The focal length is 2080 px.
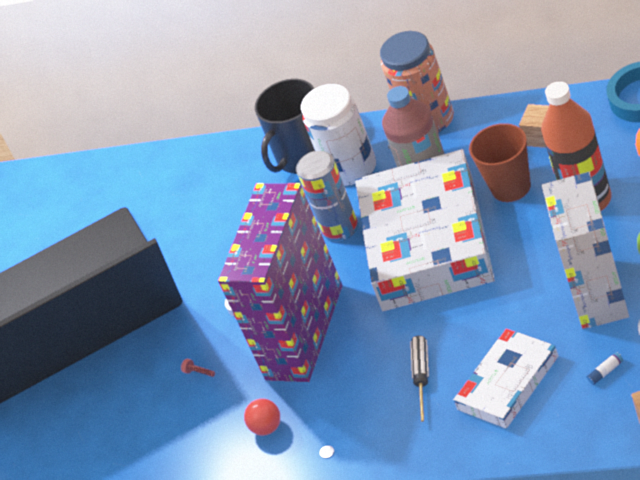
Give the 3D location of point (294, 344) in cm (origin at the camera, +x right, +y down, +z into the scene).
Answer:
(-3.3, 13.5, 268.3)

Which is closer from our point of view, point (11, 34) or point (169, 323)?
point (169, 323)

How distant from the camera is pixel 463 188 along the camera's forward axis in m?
2.81

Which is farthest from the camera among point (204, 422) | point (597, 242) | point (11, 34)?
point (11, 34)

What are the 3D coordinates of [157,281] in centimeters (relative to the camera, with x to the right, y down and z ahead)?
(-21.9, 5.6, 279.5)

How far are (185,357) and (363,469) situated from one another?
34.9 cm

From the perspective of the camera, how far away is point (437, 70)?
2930mm

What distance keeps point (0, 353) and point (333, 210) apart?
19.36 inches

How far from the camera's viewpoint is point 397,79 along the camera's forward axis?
2.91 metres

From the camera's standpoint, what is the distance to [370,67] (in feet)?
10.58

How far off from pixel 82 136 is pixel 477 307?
0.93m

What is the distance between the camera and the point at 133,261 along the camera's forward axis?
8.882 ft

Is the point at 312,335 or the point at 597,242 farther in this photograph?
the point at 312,335

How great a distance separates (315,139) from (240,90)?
41.2cm

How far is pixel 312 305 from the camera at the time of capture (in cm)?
273.7

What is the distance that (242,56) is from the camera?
10.623 ft

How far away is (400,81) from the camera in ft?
9.55

